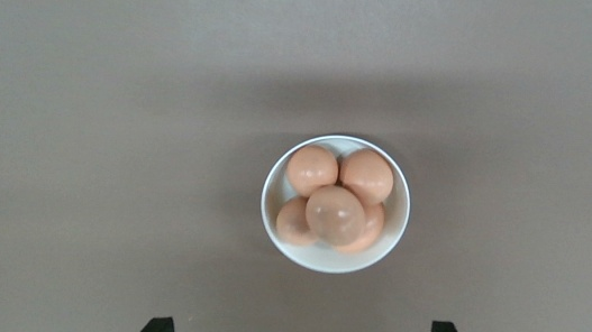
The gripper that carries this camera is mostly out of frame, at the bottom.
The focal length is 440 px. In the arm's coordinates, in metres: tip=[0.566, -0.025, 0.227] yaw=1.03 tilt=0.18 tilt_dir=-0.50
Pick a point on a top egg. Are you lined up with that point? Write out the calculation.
Top egg: at (311, 171)
Going straight down, the gripper lands at: (316, 180)
Offset right in the image ≈ -0.004 m
Offset up in the image ≈ 0.007 m
Image right, in the arm's axes = (cos(yaw), sin(yaw)) = (cos(1.03), sin(1.03)) = (0.515, 0.857)
Image up, in the arm's axes = (-sin(yaw), cos(yaw)) = (-0.857, 0.515)
Move = offset right × image right + offset up × image up = -0.004 × (0.515, 0.857) + 0.007 × (-0.857, 0.515) = (-0.008, 0.000) m
New position = tip + move = (0.566, -0.025) + (-0.008, 0.000) = (0.558, -0.025) m
Distance to move = √((-0.008)² + 0.000²) = 0.008 m
Lined up (within 0.02 m)? 0.008 < 0.02, so yes
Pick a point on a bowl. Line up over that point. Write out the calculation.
Bowl: at (318, 257)
Going straight down, the gripper lands at: (316, 180)
Offset right in the image ≈ -0.001 m
Offset up in the image ≈ -0.075 m
Image right, in the arm's axes = (cos(yaw), sin(yaw)) = (cos(1.03), sin(1.03)) = (0.515, 0.857)
Image up, in the arm's axes = (-sin(yaw), cos(yaw)) = (-0.857, 0.515)
Move = offset right × image right + offset up × image up = -0.001 × (0.515, 0.857) + (-0.075) × (-0.857, 0.515) = (0.064, -0.039) m
New position = tip + move = (0.566, -0.025) + (0.064, -0.039) = (0.630, -0.064) m
Distance to move = √(0.064² + (-0.039)²) = 0.075 m
Already lined up (within 0.02 m)? 0.075 ≥ 0.02, so no
